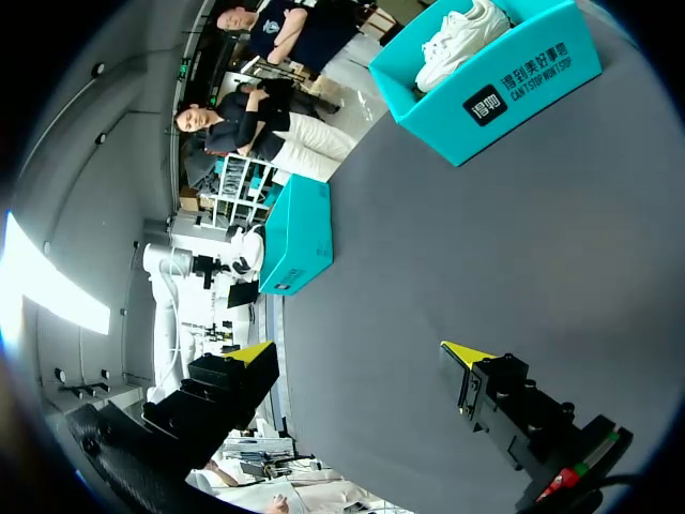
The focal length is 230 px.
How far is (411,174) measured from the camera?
0.421 meters

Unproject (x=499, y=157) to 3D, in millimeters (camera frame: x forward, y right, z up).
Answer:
(264, 211, 159)

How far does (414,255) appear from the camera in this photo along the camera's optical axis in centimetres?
38.9

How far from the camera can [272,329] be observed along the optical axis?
3.846 ft

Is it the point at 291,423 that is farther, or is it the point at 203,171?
the point at 203,171

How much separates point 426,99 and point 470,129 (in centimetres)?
8.7

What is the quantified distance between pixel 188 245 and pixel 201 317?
1.674 m

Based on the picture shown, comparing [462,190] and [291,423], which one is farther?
[291,423]

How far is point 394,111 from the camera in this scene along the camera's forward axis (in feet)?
0.842

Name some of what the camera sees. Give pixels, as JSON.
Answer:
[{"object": "shoebox", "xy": [503, 91]}]

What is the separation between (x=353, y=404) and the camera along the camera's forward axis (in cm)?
46.3

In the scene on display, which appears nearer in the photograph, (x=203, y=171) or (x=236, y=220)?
(x=203, y=171)

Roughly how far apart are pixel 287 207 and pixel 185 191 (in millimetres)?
4626

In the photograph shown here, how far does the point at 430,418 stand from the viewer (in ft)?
0.963

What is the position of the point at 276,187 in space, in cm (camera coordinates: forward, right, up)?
(378.1, -152.0, 139.1)

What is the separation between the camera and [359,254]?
0.534m

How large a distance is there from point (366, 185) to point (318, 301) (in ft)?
1.213

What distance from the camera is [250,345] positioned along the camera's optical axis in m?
1.726
